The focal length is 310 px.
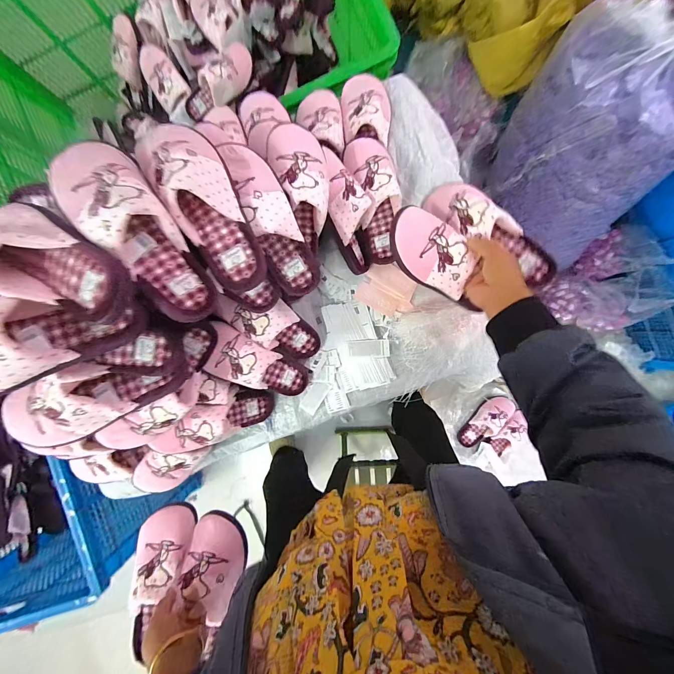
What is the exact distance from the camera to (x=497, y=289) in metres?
0.433

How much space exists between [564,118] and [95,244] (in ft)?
3.278

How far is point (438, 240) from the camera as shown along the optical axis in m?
0.487

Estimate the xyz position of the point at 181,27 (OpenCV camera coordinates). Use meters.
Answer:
(-0.435, -0.863, 0.860)

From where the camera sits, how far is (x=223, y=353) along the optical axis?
21.89 inches

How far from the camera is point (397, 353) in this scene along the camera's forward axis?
0.676 meters

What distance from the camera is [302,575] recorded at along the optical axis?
22.8cm

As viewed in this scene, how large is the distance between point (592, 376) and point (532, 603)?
267 millimetres

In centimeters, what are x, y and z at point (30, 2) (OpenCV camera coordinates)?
(-81.8, -89.4, 82.4)

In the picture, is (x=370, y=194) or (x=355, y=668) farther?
(x=370, y=194)

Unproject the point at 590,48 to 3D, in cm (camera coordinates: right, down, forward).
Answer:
(54.2, -61.6, 65.9)

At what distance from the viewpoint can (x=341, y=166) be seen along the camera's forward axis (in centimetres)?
58.5

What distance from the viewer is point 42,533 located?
104.4 cm

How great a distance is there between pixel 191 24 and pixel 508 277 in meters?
1.109

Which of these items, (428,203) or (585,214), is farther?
(585,214)

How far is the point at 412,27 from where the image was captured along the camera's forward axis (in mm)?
1021

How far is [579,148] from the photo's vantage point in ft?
2.447

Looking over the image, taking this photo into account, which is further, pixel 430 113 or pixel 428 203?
pixel 430 113

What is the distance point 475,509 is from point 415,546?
0.171 feet

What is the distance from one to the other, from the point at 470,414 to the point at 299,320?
0.844m

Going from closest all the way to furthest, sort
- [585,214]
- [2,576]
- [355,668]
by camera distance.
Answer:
[355,668] → [585,214] → [2,576]

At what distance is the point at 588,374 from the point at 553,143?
760 mm

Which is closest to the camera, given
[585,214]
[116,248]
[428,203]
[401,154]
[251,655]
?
[251,655]
